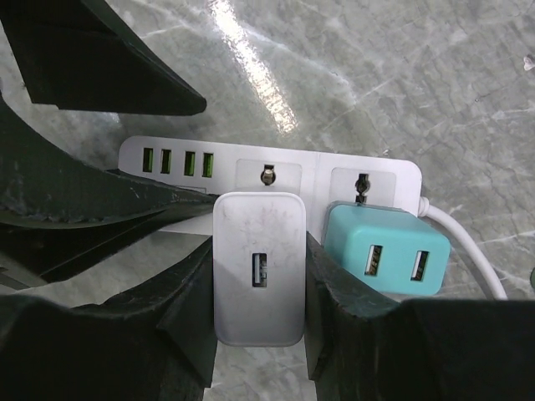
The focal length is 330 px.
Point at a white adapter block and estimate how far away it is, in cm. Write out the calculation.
Location: (259, 225)
Edge pixels: (259, 192), (259, 346)
Apparent size = 346 − 192 = 154 px
True size ≈ 5.3 cm
Distance from the camera = focal length × true size ÷ apparent size = 330 × 5.3 ÷ 154 = 11.4 cm
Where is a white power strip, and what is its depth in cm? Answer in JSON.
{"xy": [323, 179], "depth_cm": 16.9}
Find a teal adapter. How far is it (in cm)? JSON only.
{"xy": [394, 252], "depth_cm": 12.1}
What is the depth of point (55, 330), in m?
0.039
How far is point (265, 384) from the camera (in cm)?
21.0
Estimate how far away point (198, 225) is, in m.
0.174
